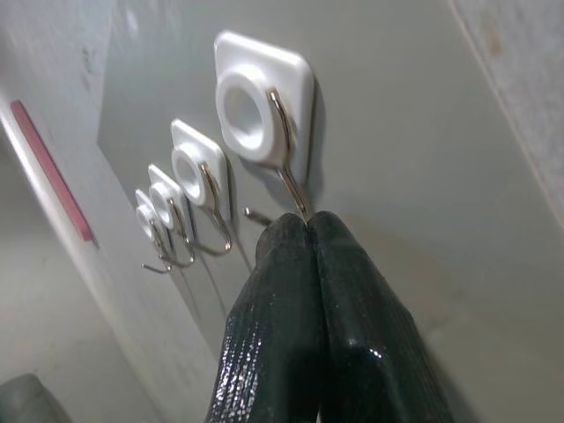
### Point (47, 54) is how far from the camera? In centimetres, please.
About 34.7 cm from the camera.

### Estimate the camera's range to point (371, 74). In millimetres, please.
Close to 81 mm.

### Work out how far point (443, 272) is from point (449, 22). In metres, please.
Around 0.057 m.

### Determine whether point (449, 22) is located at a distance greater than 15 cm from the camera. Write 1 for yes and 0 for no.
0

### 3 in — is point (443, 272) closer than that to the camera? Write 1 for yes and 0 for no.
0

